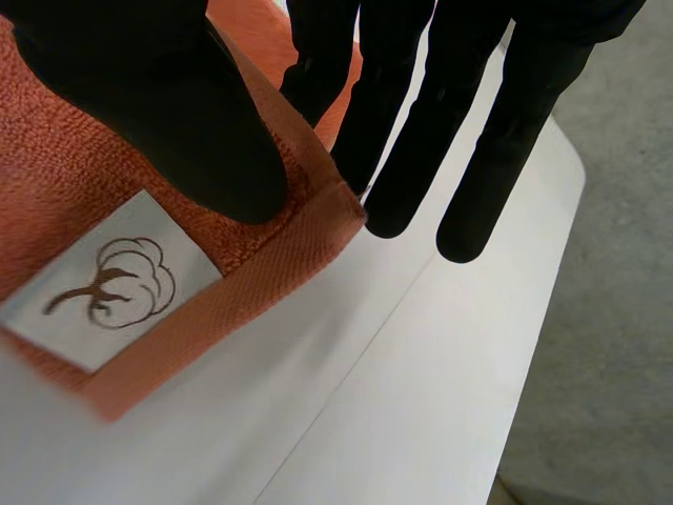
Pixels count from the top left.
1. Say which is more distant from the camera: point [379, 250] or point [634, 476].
point [634, 476]
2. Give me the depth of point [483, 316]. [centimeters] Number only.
32.8
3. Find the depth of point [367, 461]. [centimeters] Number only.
22.5
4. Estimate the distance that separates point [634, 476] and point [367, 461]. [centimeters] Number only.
102.5
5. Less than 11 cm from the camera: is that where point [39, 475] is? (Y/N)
N
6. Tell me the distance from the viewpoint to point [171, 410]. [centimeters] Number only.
17.8
